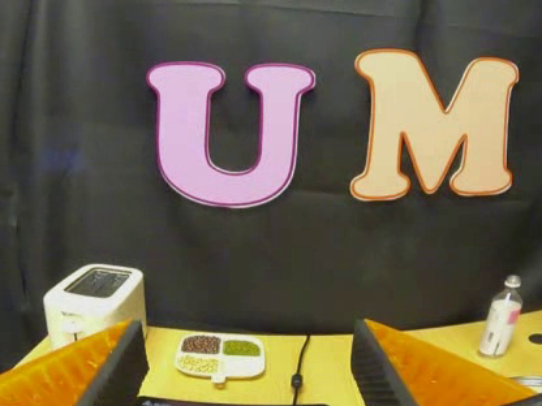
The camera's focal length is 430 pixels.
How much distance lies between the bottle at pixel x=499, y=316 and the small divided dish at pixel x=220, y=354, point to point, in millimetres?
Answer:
roughly 496 millimetres
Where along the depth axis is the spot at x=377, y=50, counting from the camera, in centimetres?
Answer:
roughly 68.6 centimetres
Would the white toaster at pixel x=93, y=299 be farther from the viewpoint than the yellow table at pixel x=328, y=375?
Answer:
no
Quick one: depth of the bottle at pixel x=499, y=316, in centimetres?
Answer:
roughly 64.7 centimetres
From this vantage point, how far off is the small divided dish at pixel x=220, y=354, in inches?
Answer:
roughly 27.2 inches
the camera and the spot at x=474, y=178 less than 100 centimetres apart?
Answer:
yes
